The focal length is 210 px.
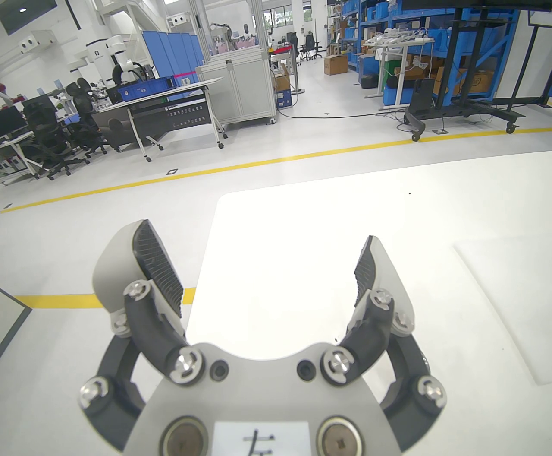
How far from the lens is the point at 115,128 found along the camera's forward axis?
3.228m

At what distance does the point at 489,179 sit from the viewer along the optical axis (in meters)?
0.400

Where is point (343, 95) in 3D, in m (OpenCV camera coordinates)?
(1.203, -2.118, 3.205)

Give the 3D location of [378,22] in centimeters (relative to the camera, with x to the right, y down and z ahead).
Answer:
(165.4, -307.1, 281.2)

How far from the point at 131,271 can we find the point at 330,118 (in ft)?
10.030

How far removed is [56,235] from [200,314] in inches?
101.27

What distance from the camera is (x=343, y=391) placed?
0.053 metres

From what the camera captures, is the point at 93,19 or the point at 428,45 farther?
the point at 93,19

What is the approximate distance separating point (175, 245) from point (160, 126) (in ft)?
7.157

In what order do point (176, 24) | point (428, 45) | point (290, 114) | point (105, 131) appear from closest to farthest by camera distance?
1. point (428, 45)
2. point (290, 114)
3. point (105, 131)
4. point (176, 24)

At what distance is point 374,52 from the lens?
313.9 cm

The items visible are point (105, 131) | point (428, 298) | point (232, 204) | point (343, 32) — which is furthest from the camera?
point (343, 32)

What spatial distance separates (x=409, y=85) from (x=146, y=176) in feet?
10.997

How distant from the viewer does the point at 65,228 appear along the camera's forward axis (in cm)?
199.3

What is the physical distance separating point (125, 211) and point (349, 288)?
90.39 inches

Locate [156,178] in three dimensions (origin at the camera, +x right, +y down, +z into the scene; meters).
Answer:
(-1.328, -0.600, 2.414)

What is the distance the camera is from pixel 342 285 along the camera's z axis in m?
0.305

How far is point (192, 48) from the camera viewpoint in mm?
3670

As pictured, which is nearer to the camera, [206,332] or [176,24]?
[206,332]

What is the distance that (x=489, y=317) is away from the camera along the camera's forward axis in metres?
0.235

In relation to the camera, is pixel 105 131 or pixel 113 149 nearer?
pixel 105 131

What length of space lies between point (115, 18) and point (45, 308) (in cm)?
596.2

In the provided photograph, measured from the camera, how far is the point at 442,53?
1913 millimetres
